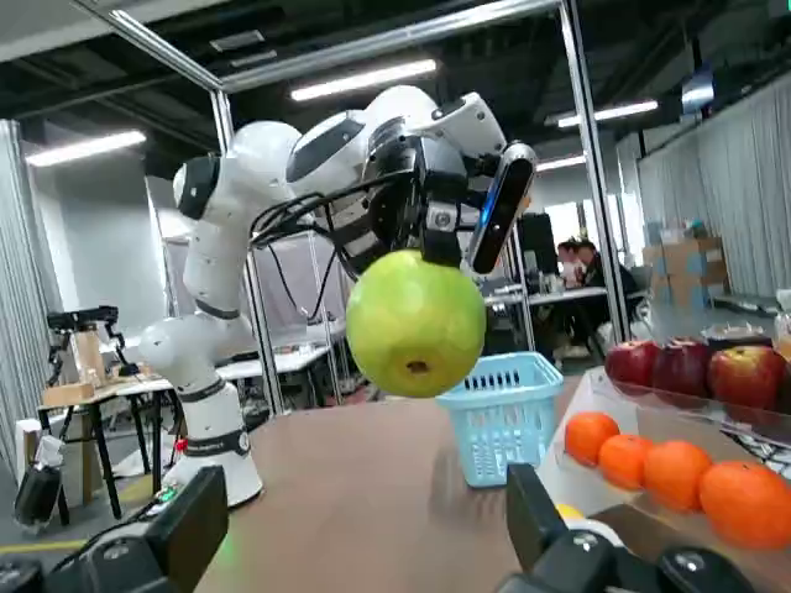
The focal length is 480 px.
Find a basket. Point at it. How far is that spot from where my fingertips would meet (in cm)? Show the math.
Where the fingertips would meet: pixel (370, 466), depth ≈ 15.6 cm
Basket: pixel (506, 416), depth ≈ 82.9 cm
Ahead = object depth - fingertip depth = 82.9 - 15.6 = 67.3 cm
Right of the fingertips ≈ 19.7 cm
Down from the fingertips ≈ 15.1 cm
Distance = √(ahead² + right² + down²) = √(67.3² + 19.7² + 15.1²) = 71.7 cm
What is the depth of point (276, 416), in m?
1.609
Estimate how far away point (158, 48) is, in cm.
125.2
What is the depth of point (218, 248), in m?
0.799
